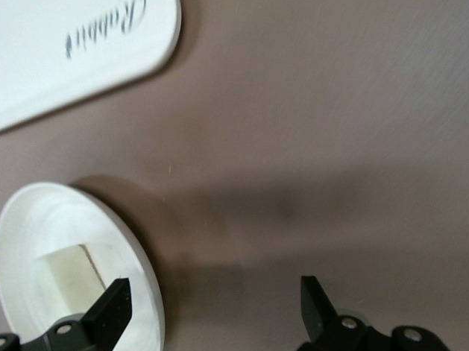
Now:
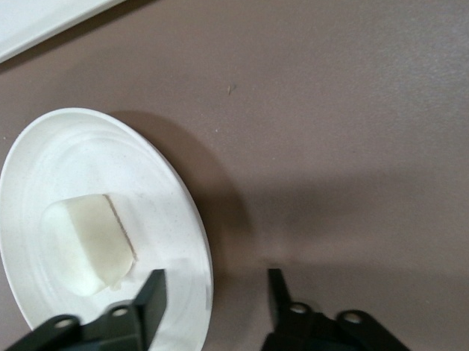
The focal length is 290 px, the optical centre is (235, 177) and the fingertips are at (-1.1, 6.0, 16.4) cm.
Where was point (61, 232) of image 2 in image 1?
[44, 282]
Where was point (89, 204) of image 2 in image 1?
[67, 256]
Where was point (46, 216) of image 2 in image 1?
[33, 269]
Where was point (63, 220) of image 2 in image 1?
[45, 273]
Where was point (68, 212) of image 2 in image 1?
[49, 265]
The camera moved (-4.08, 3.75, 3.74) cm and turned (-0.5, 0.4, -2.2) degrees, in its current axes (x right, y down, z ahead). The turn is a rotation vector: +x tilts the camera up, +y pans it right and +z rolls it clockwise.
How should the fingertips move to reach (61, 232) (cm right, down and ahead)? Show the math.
In image 1: (44, 282)
Lens distortion: small
With the camera's turn undone = (44, 282) rotated by (0.5, -0.4, 2.2) degrees = (38, 272)
Parallax in y = 272 - 232 = 40 px
Pixels from centre = 272 - 177 = 95 px
Depth = (focal length · move down - pixels from centre · move ahead) / parallax = (290 · 3.75 - 95 · 3.74) / 40 = (1087.5 - 355.3) / 40 = 732.2 / 40 = 18.3 cm
Right of the camera ≈ -11.1 cm
Down from the camera ≈ 3.5 cm
From the fingertips = (right, down, depth) - fingertips = (-11.1, 3.5, 18.3) - (-1.1, 6.0, 16.4) = (-10.0, -2.5, 1.9) cm
Would the fingertips close on that exact spot? no
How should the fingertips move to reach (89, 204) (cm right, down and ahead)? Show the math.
In image 1: (67, 256)
Lens distortion: small
With the camera's turn undone = (67, 256) rotated by (0.5, -0.4, 2.2) degrees = (62, 247)
Parallax in y = 247 - 204 = 43 px
Pixels from centre = 247 - 177 = 70 px
Depth = (focal length · move down - pixels from centre · move ahead) / parallax = (290 · 3.75 - 70 · 3.74) / 43 = (1087.5 - 261.8) / 43 = 825.7 / 43 = 19.2 cm
Right of the camera = (x - centre x) · depth / focal length = (89 - 235) · 19.2 / 290 = -9.7 cm
Down from the camera = (y - centre y) · depth / focal length = (204 - 177) · 19.2 / 290 = 1.8 cm
From the fingertips = (right, down, depth) - fingertips = (-9.7, 1.8, 19.2) - (-1.1, 6.0, 16.4) = (-8.6, -4.2, 2.8) cm
Would the fingertips close on that exact spot? no
